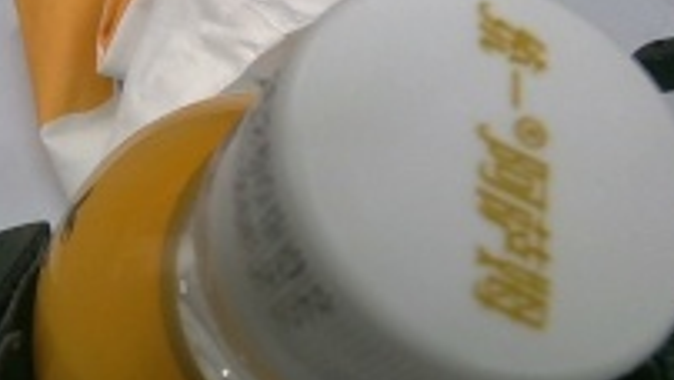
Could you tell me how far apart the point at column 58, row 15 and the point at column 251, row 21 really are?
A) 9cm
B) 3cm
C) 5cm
A
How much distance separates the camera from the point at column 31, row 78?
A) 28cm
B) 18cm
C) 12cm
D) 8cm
A
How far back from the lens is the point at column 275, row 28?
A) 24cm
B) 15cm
A
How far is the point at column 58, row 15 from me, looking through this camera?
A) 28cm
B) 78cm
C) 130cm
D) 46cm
A
